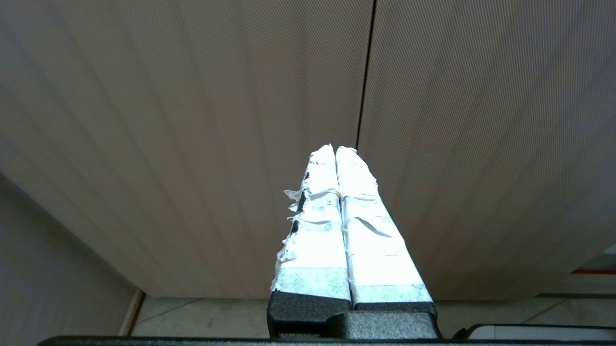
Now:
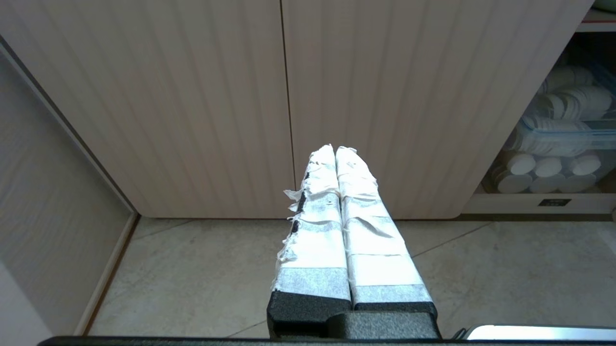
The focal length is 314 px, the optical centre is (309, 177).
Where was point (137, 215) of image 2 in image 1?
[143, 293]
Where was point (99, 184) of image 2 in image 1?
[98, 269]
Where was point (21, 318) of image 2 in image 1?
out of view
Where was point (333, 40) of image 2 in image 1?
[431, 138]
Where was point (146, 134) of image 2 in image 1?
[157, 229]
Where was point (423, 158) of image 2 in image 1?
[509, 251]
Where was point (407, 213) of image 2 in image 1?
[470, 295]
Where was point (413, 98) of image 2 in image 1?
[519, 198]
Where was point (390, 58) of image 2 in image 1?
[506, 158]
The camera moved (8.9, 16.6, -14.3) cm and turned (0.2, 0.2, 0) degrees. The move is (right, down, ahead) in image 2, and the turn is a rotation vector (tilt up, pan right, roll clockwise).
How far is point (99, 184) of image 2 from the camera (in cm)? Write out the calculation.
Same point in image 1: (98, 269)
Lens distortion: small
Without the rotation = (98, 269) rotated by (-0.2, -0.2, 0) degrees = (96, 270)
Shift in y = 270 - 184 = 86 px
Pixels from centre = 270 - 177 = 93 px
Depth = (focal length * move down - pixels from centre * move ahead) / shift = (314 * 16.6 - 93 * (-14.3)) / 86 = (5212.4 - (-1329.9)) / 86 = 6542.3 / 86 = 76.1 cm
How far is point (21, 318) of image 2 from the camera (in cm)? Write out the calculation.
Same point in image 1: out of view, so can't triangulate
Estimated depth ≈ 56.4 cm
